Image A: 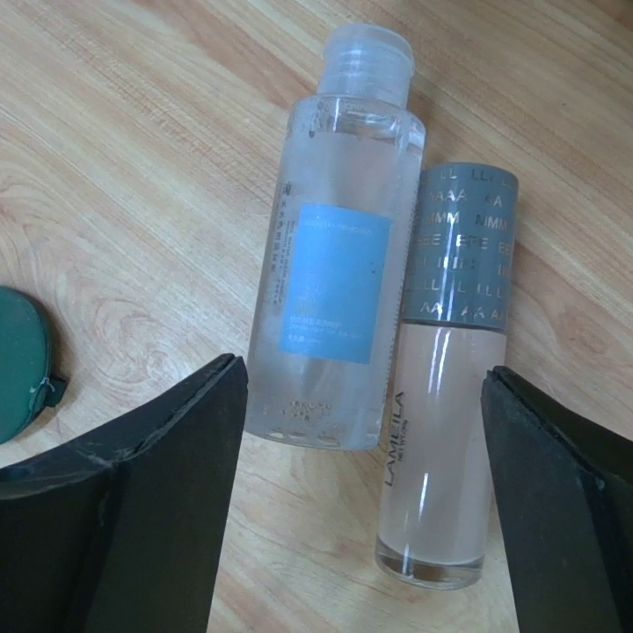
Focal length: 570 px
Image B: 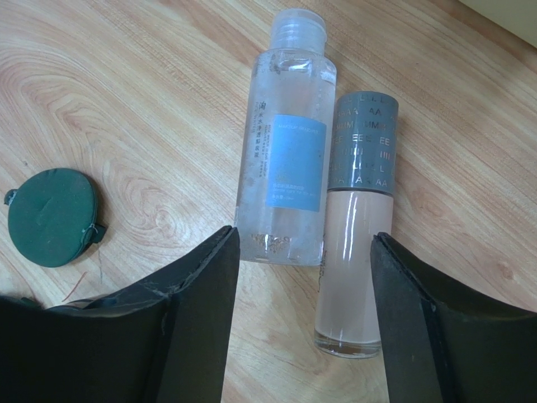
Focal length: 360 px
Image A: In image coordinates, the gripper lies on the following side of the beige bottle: left.
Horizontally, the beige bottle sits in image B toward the right.
